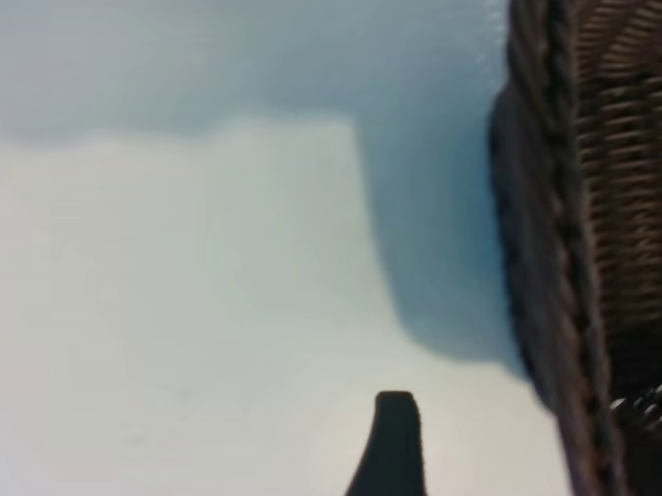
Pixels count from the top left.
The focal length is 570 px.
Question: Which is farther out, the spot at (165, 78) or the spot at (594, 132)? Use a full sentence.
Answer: From the camera's viewpoint, the farther of the spot at (165, 78) and the spot at (594, 132) is the spot at (594, 132).

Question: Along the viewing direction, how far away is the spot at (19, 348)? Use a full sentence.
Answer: Along the camera's viewing axis, the spot at (19, 348) is 221 millimeters out.

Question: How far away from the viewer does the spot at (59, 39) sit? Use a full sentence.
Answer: The range from the camera to the spot at (59, 39) is 210 millimeters.

